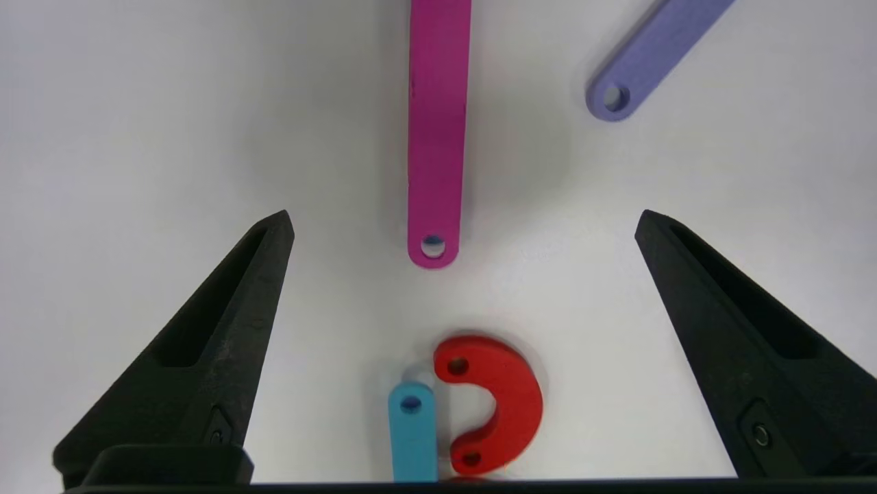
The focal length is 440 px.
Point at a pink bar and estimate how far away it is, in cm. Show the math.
Pixel: (434, 210)
Opposite edges: (408, 132), (464, 135)
Span in pixels = √((464 − 408)² + (135 − 132)²) = 56 px
Real span ≈ 2.0 cm
Distance = focal length × real span ÷ span in pixels = 440 × 2.0 ÷ 56 = 15.7 cm
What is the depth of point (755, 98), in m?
0.171
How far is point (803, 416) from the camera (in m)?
0.068
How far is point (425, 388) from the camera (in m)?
0.187
